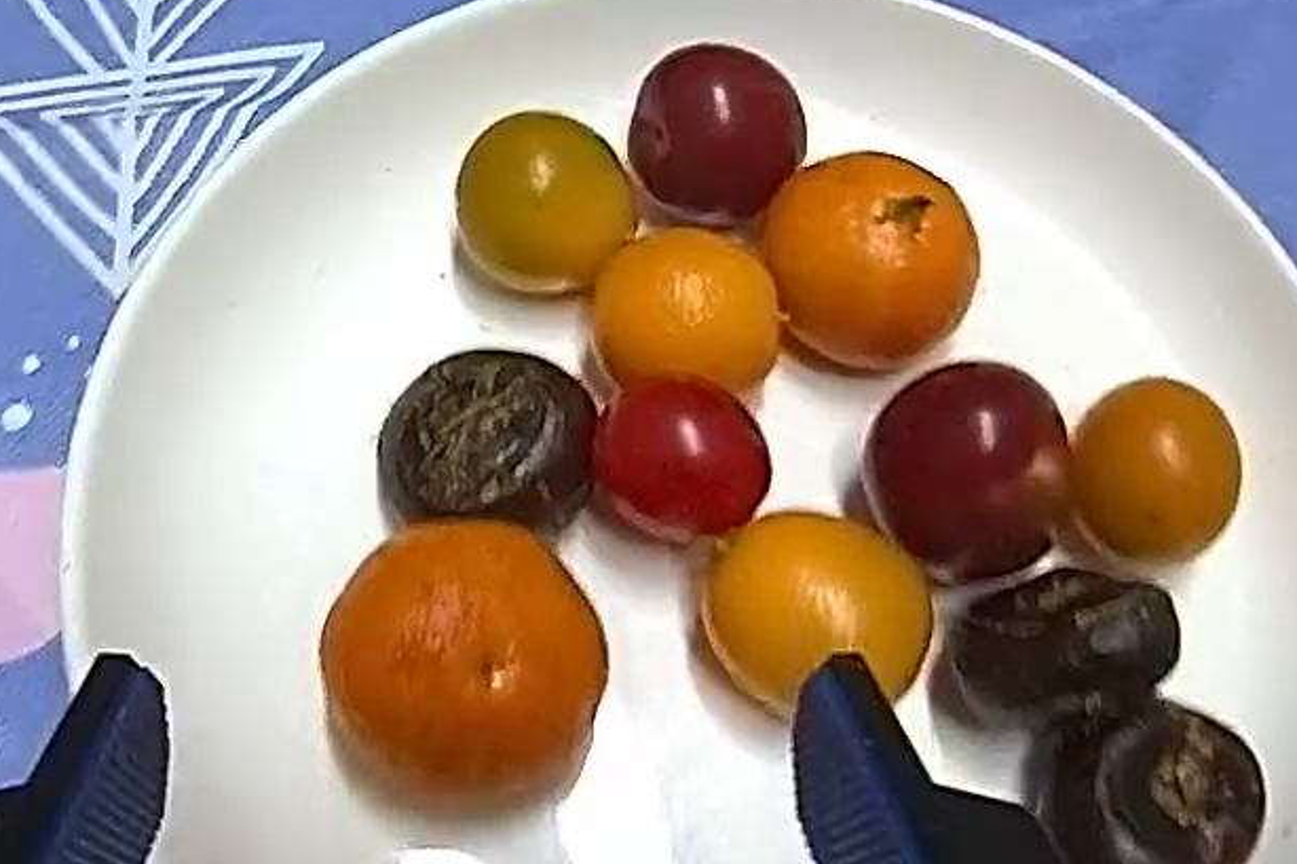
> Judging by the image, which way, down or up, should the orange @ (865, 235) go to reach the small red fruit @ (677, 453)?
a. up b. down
b
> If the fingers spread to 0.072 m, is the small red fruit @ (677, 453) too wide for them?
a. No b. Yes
a
